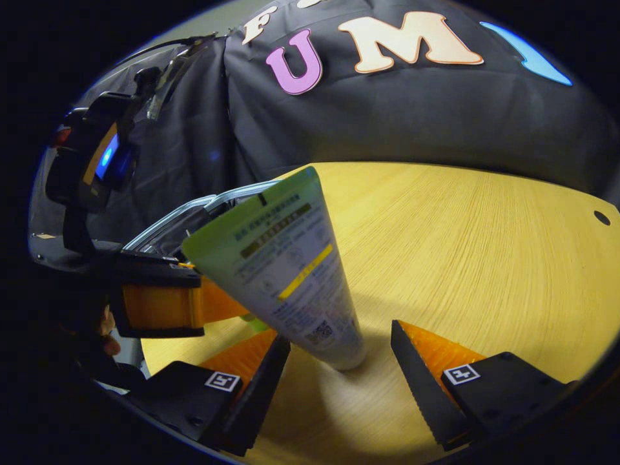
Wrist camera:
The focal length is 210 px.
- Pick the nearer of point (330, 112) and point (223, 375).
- Point (223, 375)
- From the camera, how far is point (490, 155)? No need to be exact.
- 32 cm
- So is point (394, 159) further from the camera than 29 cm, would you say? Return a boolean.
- True
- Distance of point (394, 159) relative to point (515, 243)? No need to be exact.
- 46 cm
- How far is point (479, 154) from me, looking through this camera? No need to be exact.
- 35 cm
